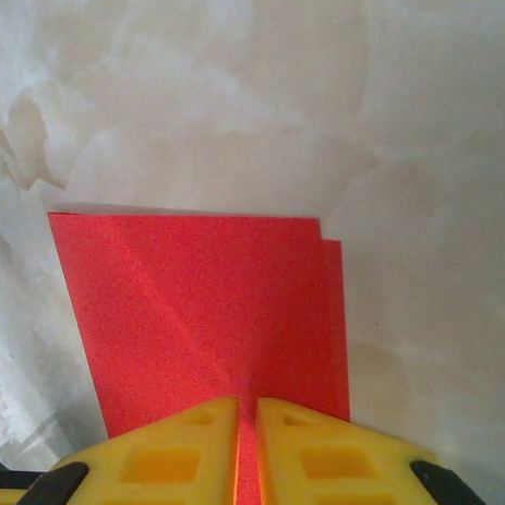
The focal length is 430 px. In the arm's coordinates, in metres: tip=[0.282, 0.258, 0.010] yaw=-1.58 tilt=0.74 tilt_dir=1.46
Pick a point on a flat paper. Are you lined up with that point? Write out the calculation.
Flat paper: at (197, 307)
Spot straight below the gripper: (260, 414)
Offset right in the picture: about -0.017 m
Offset up in the picture: about 0.021 m
Picture right, in the arm's axes = (cos(yaw), sin(yaw)) = (cos(-1.58), sin(-1.58)) = (-0.009, -1.000)
Picture up, in the arm's axes = (-sin(yaw), cos(yaw)) = (1.000, -0.009)
Move = offset right * picture right + offset up * picture up = -0.017 * (-0.009, -1.000) + 0.021 * (1.000, -0.009) = (0.021, 0.017) m
Goal = tip + move = (0.282, 0.258) + (0.021, 0.017) = (0.303, 0.275) m
Length of the move = sqrt(0.021^2 + 0.017^2) = 0.027 m
Lined up (within 0.02 m)? 0.027 >= 0.02, so no
